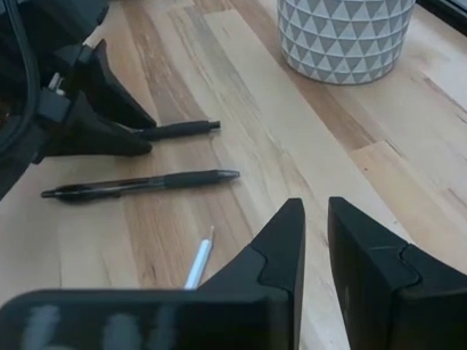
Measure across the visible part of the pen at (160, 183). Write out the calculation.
Actual size ≈ 14.3 cm
Edges: (42, 196), (238, 176)
Size in pixels = √((238 - 42)² + (196 - 176)²) = 197 px
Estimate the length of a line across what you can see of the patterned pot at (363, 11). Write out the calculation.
Actual size ≈ 12.0 cm
Edges: (278, 11), (410, 11)
Size in pixels = 410 - 278 = 132 px
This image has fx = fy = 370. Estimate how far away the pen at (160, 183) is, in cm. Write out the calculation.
Depth = focal length · actual size / size in pixels = 370 · 14.3 / 197 = 26.9 cm
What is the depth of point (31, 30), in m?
0.21
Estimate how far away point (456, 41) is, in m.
0.43
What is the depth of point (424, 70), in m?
0.39
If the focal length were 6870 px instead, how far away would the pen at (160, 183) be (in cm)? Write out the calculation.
Depth = focal length · actual size / size in pixels = 6870 · 14.3 / 197 = 498.7 cm
